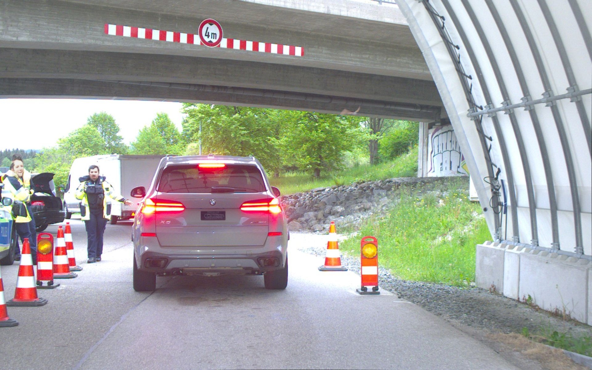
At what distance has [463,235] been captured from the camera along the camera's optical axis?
20.6 metres

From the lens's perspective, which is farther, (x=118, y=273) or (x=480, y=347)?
(x=118, y=273)

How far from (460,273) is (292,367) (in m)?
8.74

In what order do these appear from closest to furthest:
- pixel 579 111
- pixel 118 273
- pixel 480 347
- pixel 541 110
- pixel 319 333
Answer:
pixel 480 347
pixel 319 333
pixel 579 111
pixel 541 110
pixel 118 273

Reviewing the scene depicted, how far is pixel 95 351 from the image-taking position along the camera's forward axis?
914cm

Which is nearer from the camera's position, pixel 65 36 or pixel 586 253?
pixel 586 253

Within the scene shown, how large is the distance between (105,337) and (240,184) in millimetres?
3610

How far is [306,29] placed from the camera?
95.6 feet

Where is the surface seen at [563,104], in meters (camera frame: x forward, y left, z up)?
(11.75, -3.00, 0.84)

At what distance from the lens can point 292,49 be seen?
2900 cm

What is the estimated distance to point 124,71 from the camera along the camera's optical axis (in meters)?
31.8

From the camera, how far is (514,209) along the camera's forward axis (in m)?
14.7

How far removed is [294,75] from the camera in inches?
1386

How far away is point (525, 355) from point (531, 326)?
1858 mm

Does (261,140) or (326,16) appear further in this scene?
(261,140)

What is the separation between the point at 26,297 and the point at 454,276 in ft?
22.2

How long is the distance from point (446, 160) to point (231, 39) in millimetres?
19951

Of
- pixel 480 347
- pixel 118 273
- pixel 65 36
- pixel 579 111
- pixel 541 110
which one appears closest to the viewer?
pixel 480 347

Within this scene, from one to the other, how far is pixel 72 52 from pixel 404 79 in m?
12.6

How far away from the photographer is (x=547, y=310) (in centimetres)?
1212

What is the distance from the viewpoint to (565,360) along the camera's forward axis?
8.76 meters

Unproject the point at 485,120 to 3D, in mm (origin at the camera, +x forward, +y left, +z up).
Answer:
(14639, -2647, 838)

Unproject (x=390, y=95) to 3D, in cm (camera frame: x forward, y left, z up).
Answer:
(3765, -345, 303)
